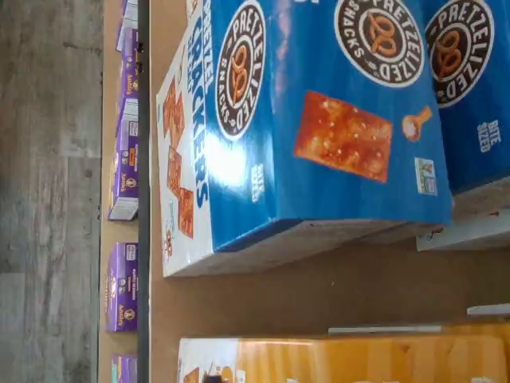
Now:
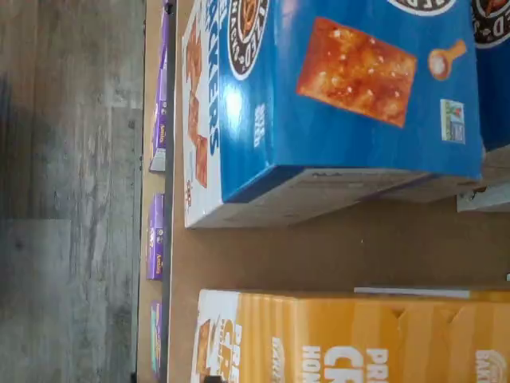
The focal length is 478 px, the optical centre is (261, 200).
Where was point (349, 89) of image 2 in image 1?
[339, 151]
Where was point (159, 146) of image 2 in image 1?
[121, 195]
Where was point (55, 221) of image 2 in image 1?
[8, 275]
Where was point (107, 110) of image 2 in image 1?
[63, 160]
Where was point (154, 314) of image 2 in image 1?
[116, 368]
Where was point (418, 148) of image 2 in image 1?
[399, 200]
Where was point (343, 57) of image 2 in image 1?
[332, 124]
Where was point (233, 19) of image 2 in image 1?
[221, 86]
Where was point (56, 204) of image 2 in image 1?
[9, 257]
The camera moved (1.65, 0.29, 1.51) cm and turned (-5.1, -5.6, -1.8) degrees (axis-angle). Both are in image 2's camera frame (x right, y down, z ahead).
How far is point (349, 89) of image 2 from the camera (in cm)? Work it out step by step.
Same point in image 1: (339, 151)
Lens distortion: small
Without the rotation = (339, 151) rotated by (5.1, 5.6, 1.8) degrees = (392, 109)
Shift in x = 392 - 349 = 43 px
Pixels from centre = 392 - 261 = 131 px
Depth = (focal length * move right - pixels from centre * move ahead) / shift = (478 * 1.65 - 131 * 1.51) / 43 = (788.7 - 197.81) / 43 = 590.89 / 43 = 13.7 cm
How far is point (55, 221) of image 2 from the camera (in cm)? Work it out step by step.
Same point in image 1: (8, 275)
Lens distortion: small
Without the rotation = (8, 275) rotated by (5.1, 5.6, 1.8) degrees = (66, 223)
Shift in x = 66 - 55 = 11 px
Pixels from centre = 66 - 261 = -195 px
Depth = (focal length * move right - pixels from centre * move ahead) / shift = (478 * 1.65 - (-195) * 1.51) / 11 = (788.7 - (-294.45)) / 11 = 1083.15 / 11 = 98.5 cm
